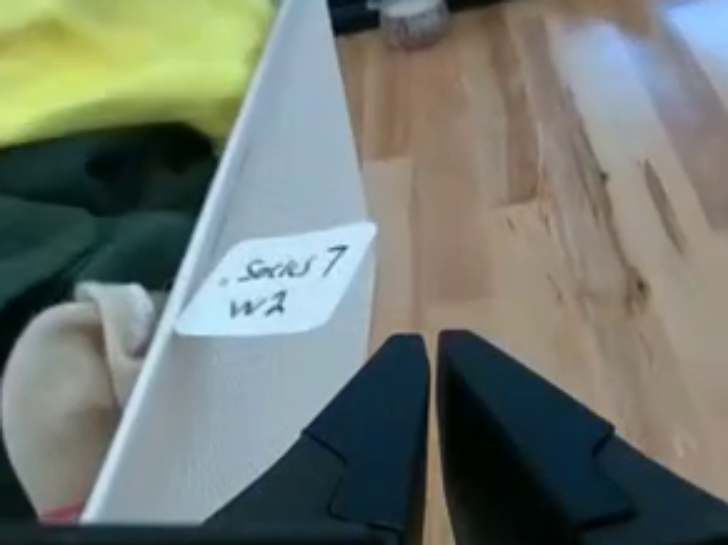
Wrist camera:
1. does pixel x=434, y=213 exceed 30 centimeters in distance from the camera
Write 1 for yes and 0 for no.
1
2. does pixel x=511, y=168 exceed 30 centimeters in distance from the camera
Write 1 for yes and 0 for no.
1
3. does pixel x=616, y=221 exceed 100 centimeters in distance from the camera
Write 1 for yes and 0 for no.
0
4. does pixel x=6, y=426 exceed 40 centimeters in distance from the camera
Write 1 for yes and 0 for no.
0
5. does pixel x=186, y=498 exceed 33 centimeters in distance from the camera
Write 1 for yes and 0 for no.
0
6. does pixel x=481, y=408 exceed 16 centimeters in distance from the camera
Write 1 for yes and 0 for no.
0
